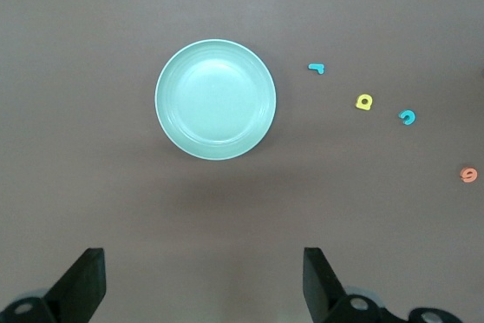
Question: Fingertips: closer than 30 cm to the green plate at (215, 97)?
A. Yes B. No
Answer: B

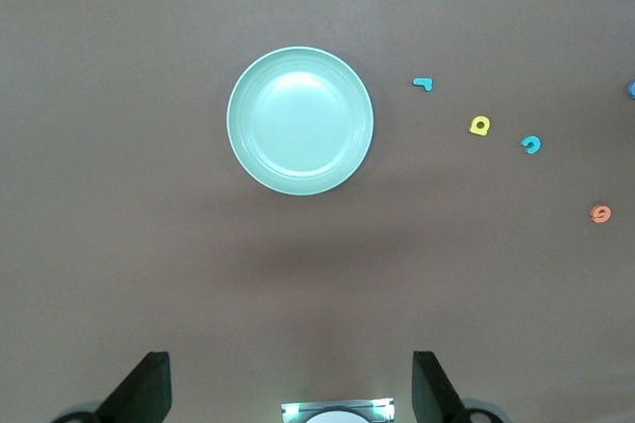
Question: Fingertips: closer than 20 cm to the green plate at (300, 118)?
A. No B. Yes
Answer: A

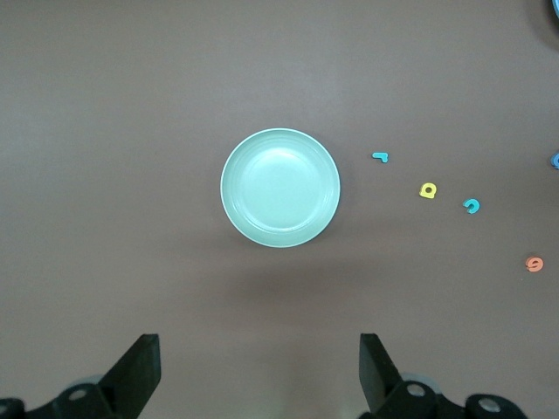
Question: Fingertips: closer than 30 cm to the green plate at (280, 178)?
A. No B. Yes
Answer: A

